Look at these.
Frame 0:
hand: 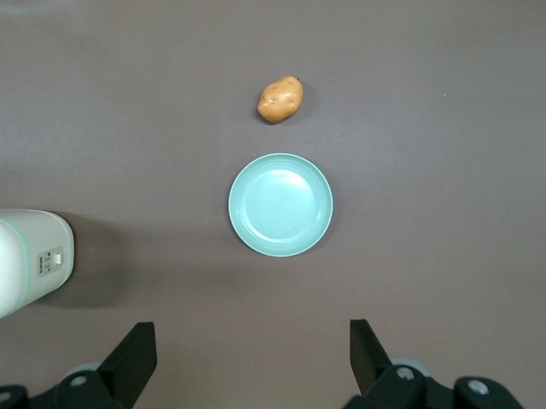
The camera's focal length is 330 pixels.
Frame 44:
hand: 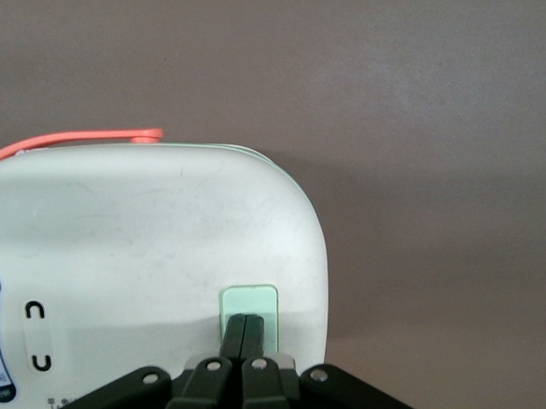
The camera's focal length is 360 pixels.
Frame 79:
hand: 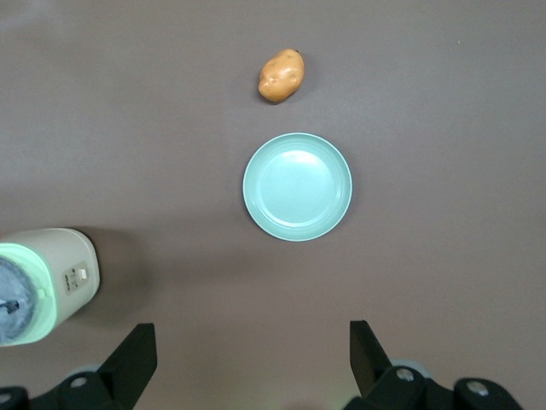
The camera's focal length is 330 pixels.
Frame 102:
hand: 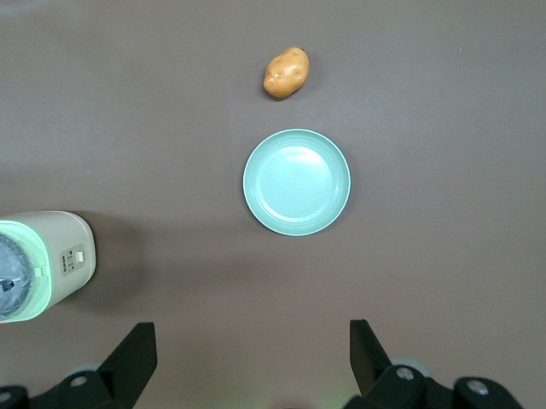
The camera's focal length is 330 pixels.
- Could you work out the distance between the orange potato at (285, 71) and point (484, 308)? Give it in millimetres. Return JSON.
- {"result_mm": 599}
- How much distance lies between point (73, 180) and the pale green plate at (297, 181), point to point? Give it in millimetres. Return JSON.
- {"result_mm": 439}
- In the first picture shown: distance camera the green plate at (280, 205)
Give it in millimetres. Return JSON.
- {"result_mm": 641}
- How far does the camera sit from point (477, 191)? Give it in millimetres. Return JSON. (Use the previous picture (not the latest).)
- {"result_mm": 616}
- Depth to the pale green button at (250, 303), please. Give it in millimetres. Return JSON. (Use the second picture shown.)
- {"result_mm": 159}
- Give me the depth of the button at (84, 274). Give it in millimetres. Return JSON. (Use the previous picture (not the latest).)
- {"result_mm": 586}
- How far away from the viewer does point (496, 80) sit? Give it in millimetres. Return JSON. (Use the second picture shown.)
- {"result_mm": 321}
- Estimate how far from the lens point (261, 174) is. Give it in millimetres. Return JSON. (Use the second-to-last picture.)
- {"result_mm": 609}
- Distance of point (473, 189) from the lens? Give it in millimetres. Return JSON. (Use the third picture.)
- {"result_mm": 616}
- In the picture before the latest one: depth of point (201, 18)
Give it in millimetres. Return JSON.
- {"result_mm": 585}
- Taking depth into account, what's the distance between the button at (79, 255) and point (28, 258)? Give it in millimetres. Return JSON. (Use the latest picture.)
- {"result_mm": 101}
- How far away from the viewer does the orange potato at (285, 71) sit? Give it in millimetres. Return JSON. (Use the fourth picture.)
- {"result_mm": 562}
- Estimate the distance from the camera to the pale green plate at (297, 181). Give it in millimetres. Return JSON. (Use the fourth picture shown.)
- {"result_mm": 623}
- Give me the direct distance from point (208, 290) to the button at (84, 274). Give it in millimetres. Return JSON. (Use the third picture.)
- {"result_mm": 226}
